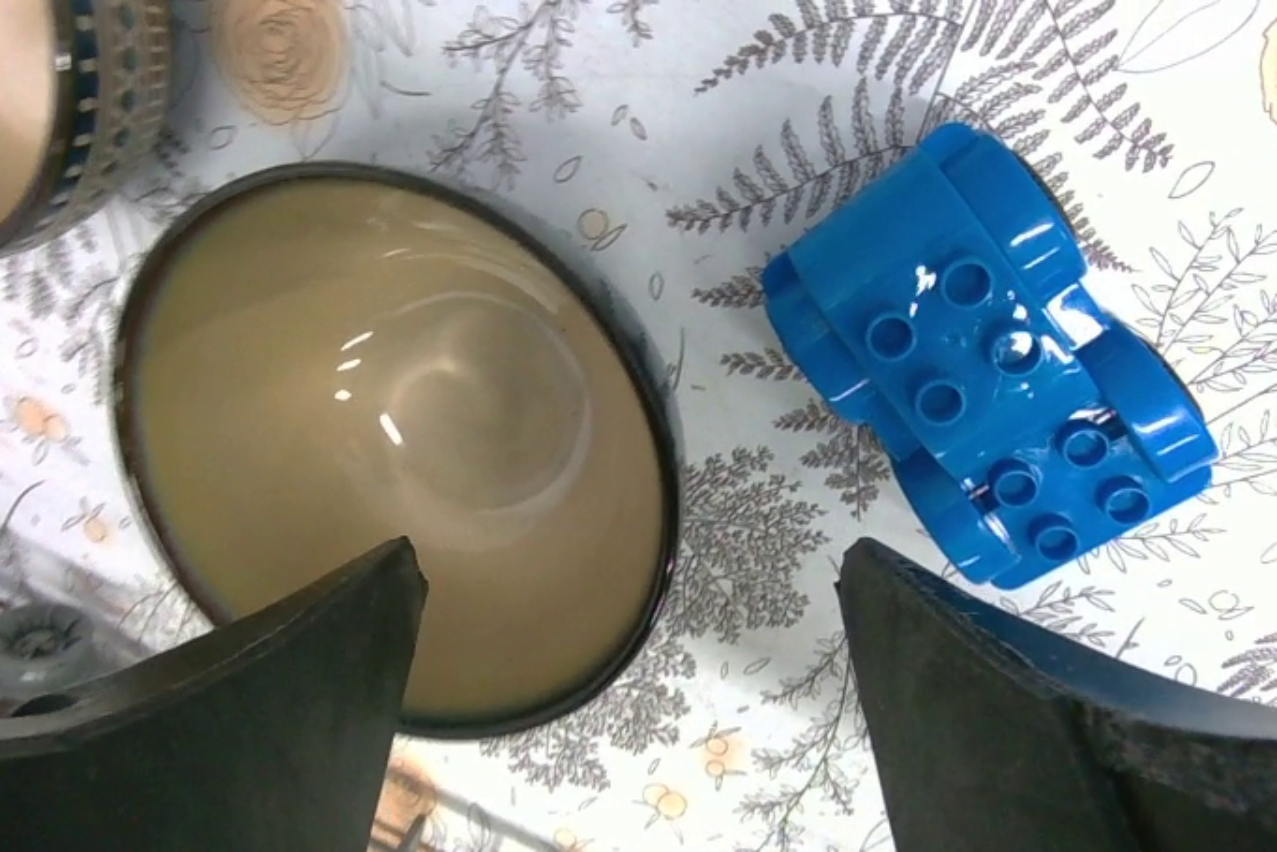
For the blue toy car seen at (954, 341), the width is 0.05m.
The actual length of the blue toy car seen at (954, 341) is close to 0.09m.
